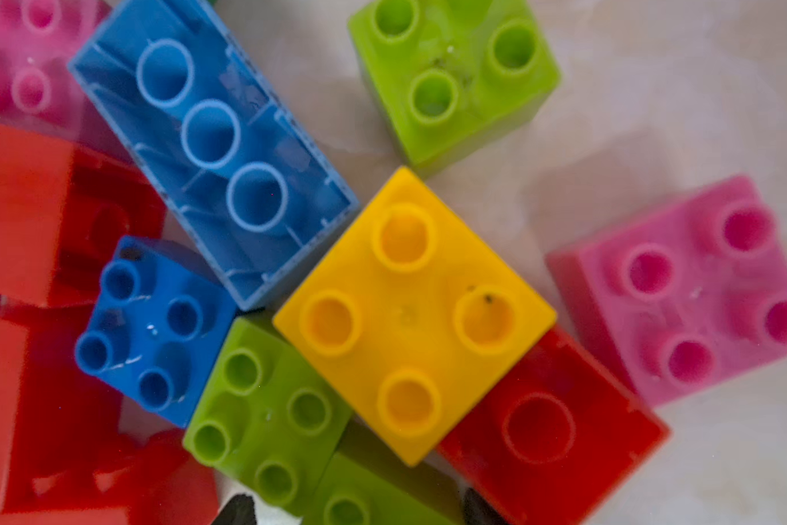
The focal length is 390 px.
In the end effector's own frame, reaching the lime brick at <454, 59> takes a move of 1.8cm to the right, 9.3cm up and 2.5cm forward.
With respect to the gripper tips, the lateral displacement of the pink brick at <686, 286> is 6.0cm to the right.
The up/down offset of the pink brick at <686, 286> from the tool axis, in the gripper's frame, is 5.7cm up.
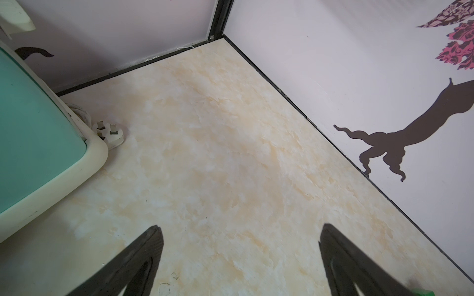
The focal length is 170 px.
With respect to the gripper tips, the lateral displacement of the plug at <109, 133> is 18.4cm to the left.
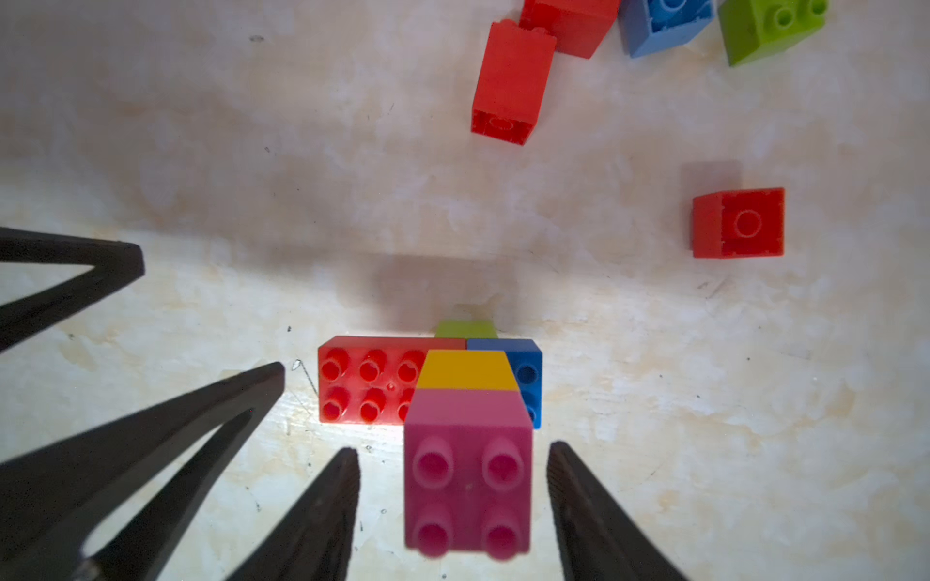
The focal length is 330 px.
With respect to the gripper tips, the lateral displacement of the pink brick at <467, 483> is 0.3cm to the right.
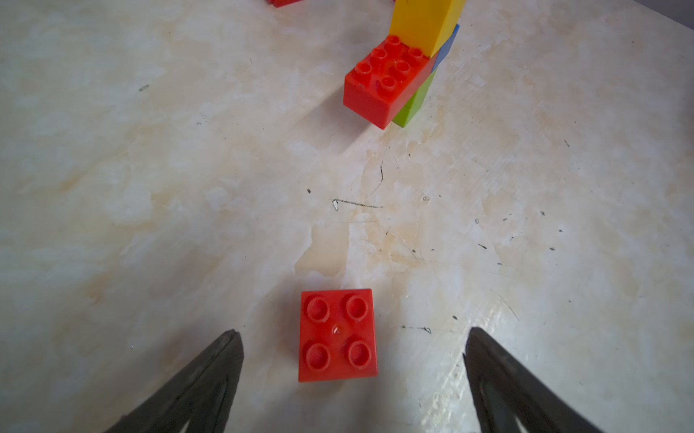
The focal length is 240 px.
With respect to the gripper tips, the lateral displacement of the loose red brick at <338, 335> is 0.5cm to the left.
